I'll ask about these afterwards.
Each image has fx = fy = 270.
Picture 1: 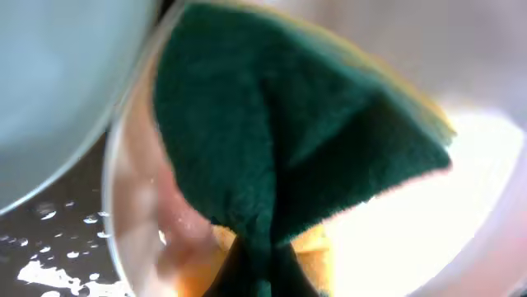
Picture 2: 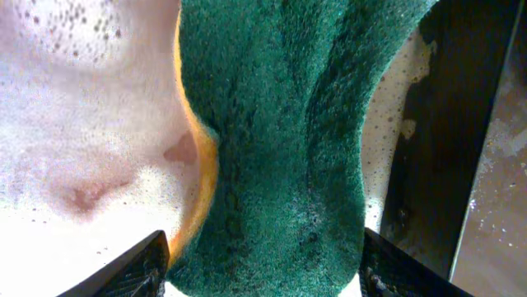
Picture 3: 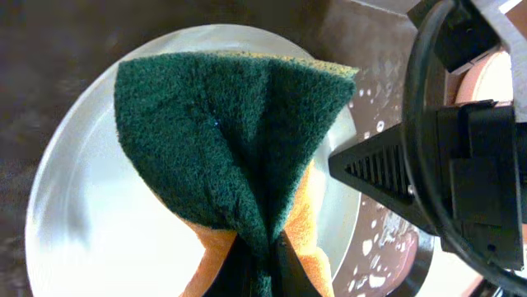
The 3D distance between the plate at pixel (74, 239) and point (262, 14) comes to 15.2 cm.
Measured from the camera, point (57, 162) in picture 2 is 9.9 cm away.
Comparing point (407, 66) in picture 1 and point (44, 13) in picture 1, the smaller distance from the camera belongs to point (44, 13) in picture 1.
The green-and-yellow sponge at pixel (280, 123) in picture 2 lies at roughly 7.7 cm from the camera.
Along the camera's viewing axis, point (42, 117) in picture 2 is 9.5 cm out.
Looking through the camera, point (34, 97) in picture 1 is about 7.8 cm away.
